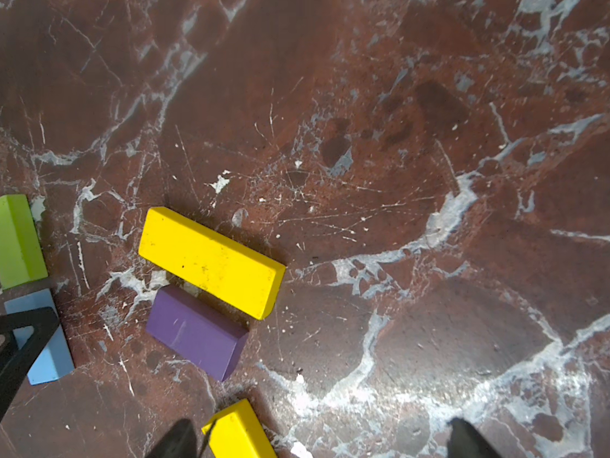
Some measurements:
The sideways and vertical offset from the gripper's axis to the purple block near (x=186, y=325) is 8.3 centimetres to the left and 6.6 centimetres down.
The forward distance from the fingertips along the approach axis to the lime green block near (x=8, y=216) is 17.3 centimetres.
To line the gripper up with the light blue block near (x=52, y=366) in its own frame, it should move 19.2 centimetres to the left and 11.5 centimetres down.
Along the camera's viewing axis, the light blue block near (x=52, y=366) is 26.2 centimetres out.
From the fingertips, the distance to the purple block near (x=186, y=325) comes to 15.5 centimetres.
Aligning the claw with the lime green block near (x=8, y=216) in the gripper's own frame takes 22.5 centimetres to the left and 2.6 centimetres down.
